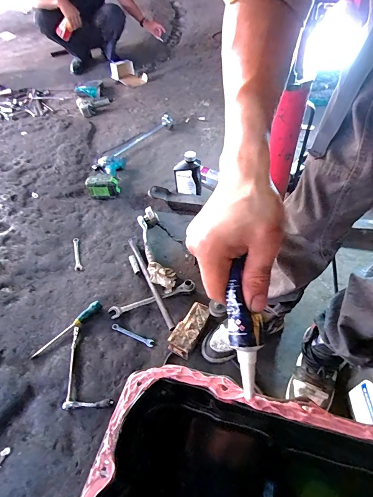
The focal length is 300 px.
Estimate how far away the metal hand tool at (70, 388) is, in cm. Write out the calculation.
Edges: (78, 326), (65, 411)
Real size parallel to the image plane ≈ 23.3 cm
Size in pixels = √((78 - 65)² + (411 - 326)²) = 86 px
Distance = focal length × real size / size in pixels = 300 × 23.3 / 86 = 81.3 cm
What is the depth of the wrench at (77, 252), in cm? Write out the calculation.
Edges: (76, 238), (78, 271)
Real size parallel to the image plane ≈ 12.4 cm
Size in pixels = √((78 - 76)² + (271 - 238)²) = 33 px
Distance = focal length × real size / size in pixels = 300 × 12.4 / 33 = 112.7 cm
